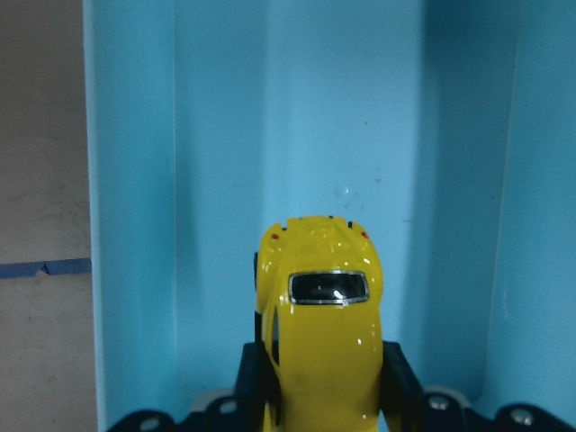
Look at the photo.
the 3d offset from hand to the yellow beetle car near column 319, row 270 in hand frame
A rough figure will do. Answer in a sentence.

The move that takes the tool tip to the yellow beetle car, in its own frame, is 2 mm to the left, 43 mm up and 19 mm back.

